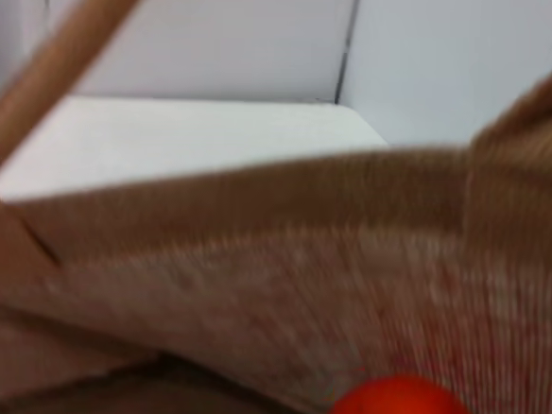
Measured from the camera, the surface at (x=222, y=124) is six hundred fifty-eight millimetres away.
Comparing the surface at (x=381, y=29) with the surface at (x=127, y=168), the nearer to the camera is the surface at (x=127, y=168).
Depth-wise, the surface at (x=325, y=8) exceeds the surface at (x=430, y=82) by one hundred fourteen millimetres.
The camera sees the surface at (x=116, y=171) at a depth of five hundred twenty-six millimetres.
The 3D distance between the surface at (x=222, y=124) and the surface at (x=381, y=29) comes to two hundred eighteen millimetres.
